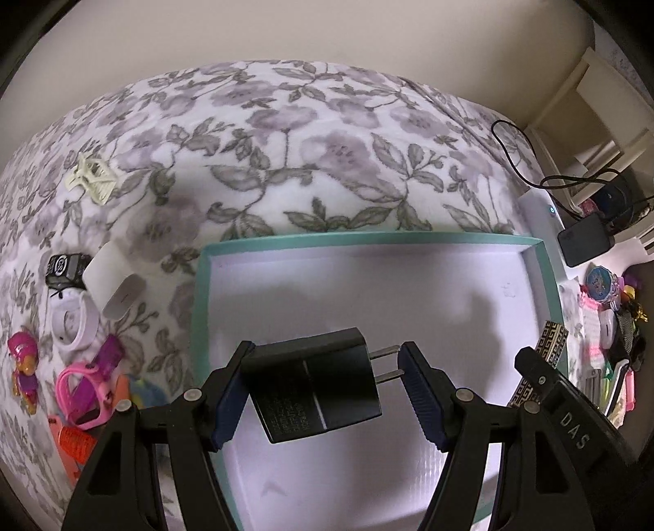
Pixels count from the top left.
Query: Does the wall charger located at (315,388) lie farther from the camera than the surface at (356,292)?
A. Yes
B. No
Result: B. No
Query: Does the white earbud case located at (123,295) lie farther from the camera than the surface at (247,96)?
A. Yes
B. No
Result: B. No
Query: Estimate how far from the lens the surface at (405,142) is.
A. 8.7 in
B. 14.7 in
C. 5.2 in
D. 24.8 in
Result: A. 8.7 in
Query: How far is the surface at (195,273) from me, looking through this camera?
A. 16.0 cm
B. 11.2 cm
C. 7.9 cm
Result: A. 16.0 cm
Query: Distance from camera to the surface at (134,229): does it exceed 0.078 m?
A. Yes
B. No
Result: A. Yes
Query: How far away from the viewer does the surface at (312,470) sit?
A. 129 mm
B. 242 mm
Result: A. 129 mm
